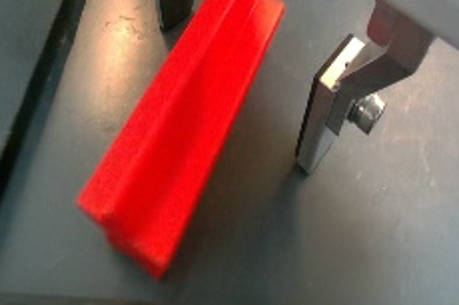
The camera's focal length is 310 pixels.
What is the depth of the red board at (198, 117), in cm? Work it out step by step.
Actual size ≈ 3.0 cm
Edges: (151, 87), (226, 135)
Size in pixels = sqrt((226 - 151)^2 + (135 - 87)^2) = 89 px
Depth = focal length * actual size / size in pixels = 310 * 3.0 / 89 = 10.4 cm
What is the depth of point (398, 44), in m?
0.080
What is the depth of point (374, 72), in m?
0.087
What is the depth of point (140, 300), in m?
0.108
